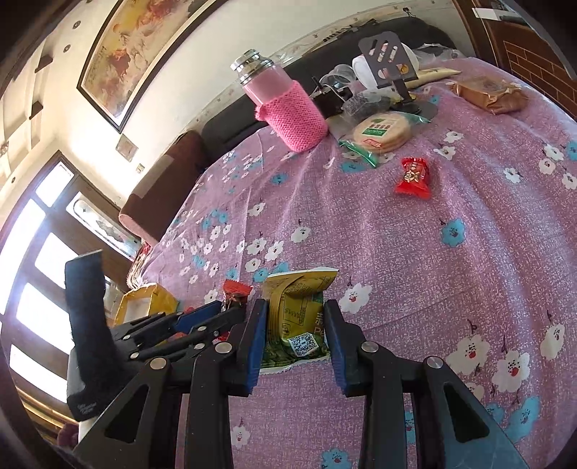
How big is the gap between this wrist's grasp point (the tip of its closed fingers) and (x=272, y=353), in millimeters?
34

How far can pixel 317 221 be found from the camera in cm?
21.7

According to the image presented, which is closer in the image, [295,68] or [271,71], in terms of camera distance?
[271,71]

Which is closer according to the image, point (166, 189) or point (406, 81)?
point (406, 81)

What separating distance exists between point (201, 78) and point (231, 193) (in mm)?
1577

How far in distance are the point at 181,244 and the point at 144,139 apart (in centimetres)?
219.4

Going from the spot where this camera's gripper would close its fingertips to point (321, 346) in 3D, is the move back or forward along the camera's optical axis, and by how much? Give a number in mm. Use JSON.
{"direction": "back", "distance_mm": 31}

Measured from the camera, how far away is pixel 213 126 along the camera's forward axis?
1.396 metres

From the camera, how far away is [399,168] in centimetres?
18.6

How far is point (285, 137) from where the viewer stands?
1.047 feet

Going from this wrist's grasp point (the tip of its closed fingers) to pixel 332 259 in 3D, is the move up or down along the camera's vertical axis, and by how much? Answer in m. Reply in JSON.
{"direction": "up", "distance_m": 0.027}

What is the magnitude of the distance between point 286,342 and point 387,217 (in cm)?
12.8

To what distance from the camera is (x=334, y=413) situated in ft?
0.365

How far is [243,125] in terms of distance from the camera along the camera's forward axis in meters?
1.324

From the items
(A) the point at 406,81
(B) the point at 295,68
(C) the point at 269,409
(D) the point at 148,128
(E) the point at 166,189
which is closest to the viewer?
(C) the point at 269,409

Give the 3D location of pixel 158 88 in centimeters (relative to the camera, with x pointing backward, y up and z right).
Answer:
(-126.9, 136.9, -116.4)

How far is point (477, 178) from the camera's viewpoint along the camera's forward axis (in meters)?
0.129

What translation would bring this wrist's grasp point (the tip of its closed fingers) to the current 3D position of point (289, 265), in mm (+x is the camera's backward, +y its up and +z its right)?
(-78, 20, -6)

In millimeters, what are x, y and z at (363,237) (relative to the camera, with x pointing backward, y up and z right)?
(-176, 9, 57)

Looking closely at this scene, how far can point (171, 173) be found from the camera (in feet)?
4.517

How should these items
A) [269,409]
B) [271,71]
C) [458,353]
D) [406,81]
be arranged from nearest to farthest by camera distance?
[458,353], [269,409], [406,81], [271,71]

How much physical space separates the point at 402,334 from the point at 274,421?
0.111 meters

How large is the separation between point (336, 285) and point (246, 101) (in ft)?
4.913

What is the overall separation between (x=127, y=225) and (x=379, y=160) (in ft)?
5.089

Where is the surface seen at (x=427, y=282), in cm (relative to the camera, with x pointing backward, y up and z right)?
(-12.6, -2.2, 8.7)

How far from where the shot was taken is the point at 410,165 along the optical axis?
6.63 inches

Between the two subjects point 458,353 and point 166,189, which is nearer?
point 458,353
